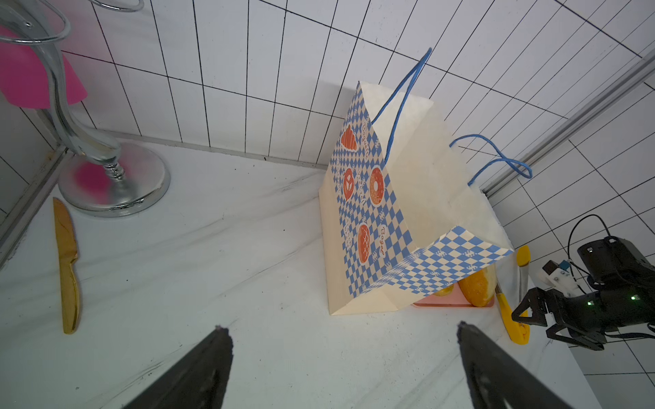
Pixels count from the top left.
Question: Given the point at (108, 106) and the point at (398, 251), return the one closer to the camera.
Answer: the point at (398, 251)

Question: What depth does the camera see the point at (284, 161) at (cm)?
Answer: 61.0 cm

Question: I'd like the distance from the camera to the point at (556, 205). Give it in cm.
Answer: 68.2 cm

Question: Determine whether the point at (564, 377) is positioned farther from the camera than the point at (471, 368). (Y/N)
Answer: Y

Question: What's the distance to the point at (114, 248) from the camera position (cm)?
Answer: 36.8 cm

Question: In three-dimensional space, how far apart are the point at (284, 161) and the point at (471, 368) (cm)?
Answer: 58.5 cm

